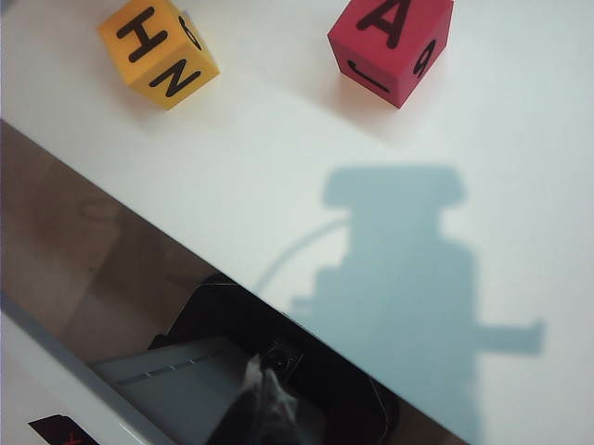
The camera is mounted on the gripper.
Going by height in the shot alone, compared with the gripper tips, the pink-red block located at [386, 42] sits higher.
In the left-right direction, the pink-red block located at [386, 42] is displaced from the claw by 5 cm right.
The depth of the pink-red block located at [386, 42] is 24 cm.
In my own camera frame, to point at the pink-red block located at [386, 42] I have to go up.
